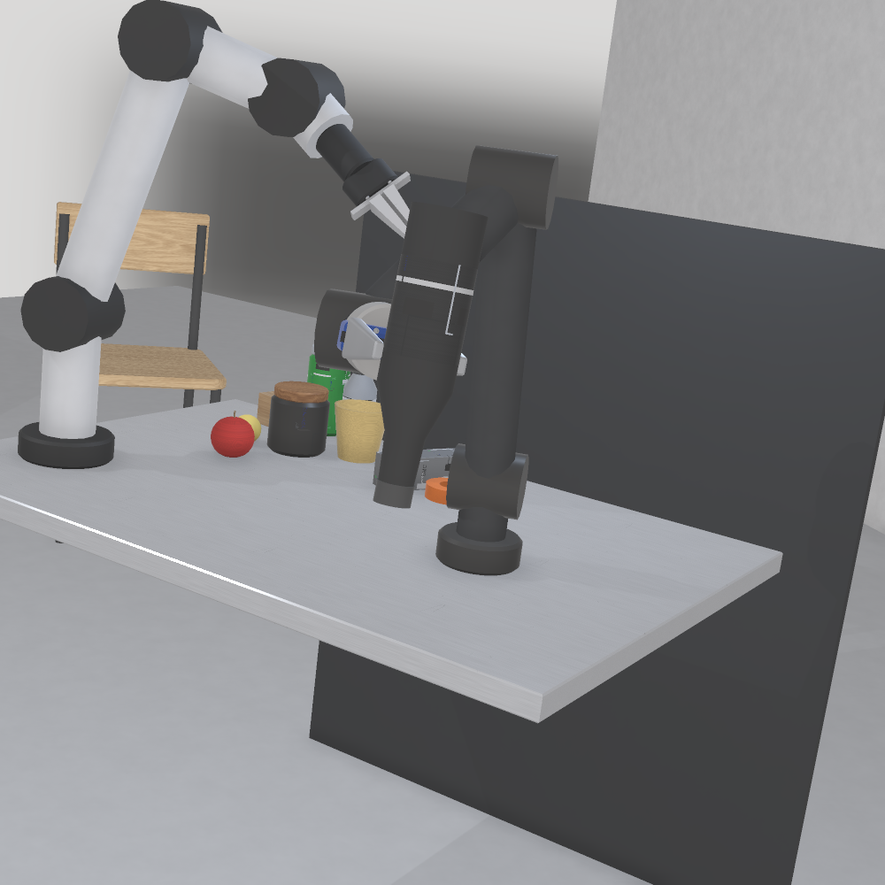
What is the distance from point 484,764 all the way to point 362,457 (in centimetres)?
79.9

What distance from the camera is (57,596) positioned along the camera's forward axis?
3.349 m

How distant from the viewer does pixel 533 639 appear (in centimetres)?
144.6

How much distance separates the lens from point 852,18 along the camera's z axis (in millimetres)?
5002

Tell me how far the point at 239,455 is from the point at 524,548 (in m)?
0.464

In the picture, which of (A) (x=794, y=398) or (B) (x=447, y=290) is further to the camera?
(A) (x=794, y=398)

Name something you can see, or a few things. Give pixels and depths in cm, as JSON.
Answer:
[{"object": "jar", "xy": [298, 419], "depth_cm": 200.7}]

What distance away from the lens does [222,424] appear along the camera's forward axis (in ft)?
6.432

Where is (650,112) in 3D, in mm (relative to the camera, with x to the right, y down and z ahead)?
(944, -1493, 6369)

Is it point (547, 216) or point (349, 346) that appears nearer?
point (349, 346)

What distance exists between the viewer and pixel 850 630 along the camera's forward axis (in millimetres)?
3779

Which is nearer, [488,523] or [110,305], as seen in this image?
[488,523]

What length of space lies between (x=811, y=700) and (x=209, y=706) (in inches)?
49.33

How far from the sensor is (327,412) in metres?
2.038

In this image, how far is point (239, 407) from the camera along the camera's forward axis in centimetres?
228.2

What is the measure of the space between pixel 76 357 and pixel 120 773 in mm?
1033

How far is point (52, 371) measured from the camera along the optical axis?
1.826 metres

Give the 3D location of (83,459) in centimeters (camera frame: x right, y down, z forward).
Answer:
(-46.9, 2.3, 183.6)
